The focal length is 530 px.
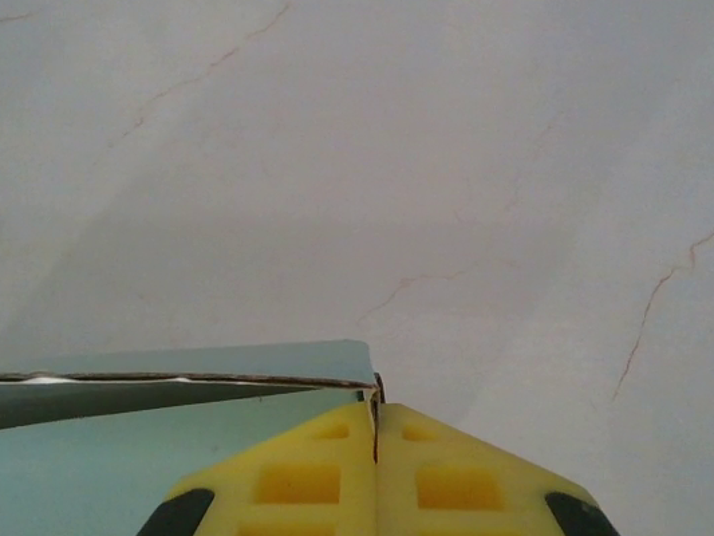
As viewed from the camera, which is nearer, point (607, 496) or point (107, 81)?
point (607, 496)

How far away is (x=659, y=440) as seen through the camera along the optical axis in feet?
0.708

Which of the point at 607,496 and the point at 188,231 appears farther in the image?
the point at 188,231

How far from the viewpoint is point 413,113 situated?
276 millimetres

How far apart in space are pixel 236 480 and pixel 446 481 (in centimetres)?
2.8

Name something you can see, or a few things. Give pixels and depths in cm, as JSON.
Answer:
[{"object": "box", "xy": [94, 456], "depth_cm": 22.0}]

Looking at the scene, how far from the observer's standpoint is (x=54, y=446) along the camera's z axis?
0.222m

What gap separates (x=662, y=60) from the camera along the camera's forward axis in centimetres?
28.9

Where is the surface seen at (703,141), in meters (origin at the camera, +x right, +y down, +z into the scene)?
(0.184, -0.067, 0.269)

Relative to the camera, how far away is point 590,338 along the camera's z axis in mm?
232

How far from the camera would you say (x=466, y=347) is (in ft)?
0.756

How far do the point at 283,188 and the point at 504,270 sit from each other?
11.4 cm

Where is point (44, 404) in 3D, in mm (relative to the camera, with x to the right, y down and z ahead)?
(-132, 57, 226)

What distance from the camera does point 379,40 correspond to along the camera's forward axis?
29.4 centimetres

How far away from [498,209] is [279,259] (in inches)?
4.28

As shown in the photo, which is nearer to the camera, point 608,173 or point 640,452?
point 640,452

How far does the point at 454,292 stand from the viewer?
240 millimetres

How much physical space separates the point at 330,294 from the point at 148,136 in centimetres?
12.9
